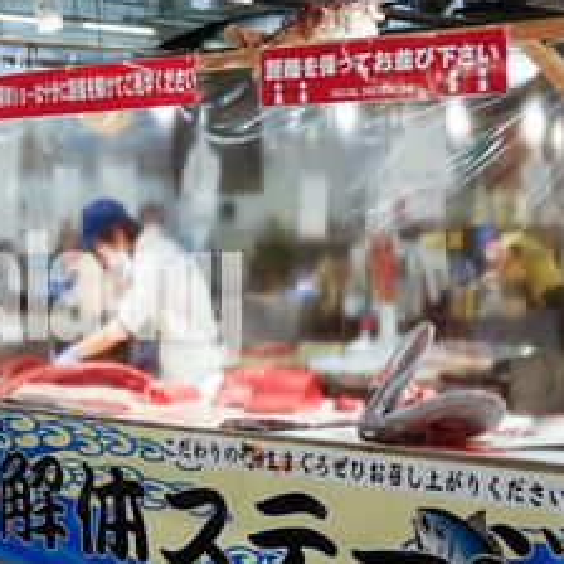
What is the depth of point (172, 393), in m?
5.484
